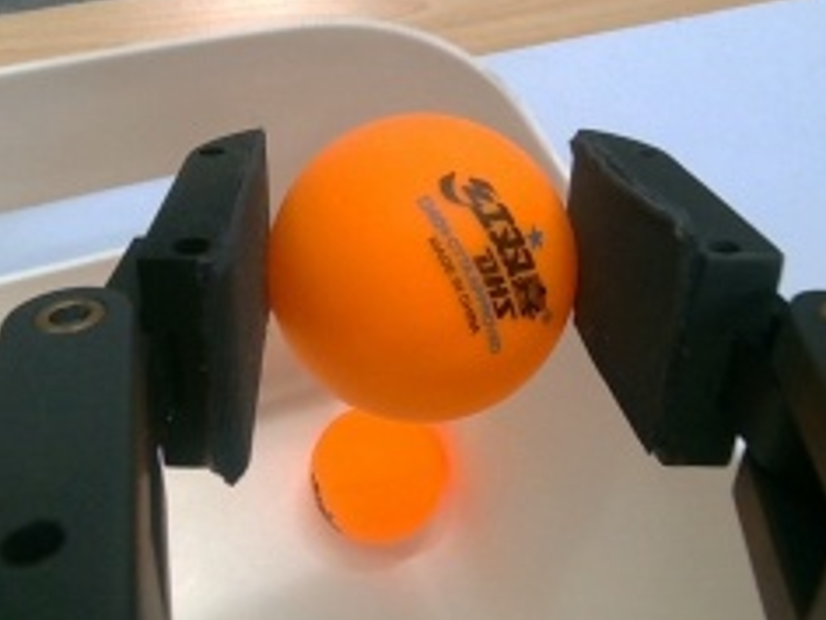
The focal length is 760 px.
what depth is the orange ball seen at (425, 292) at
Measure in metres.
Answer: 0.098 metres.
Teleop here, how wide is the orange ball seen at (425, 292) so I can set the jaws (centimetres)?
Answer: 4.4 centimetres.
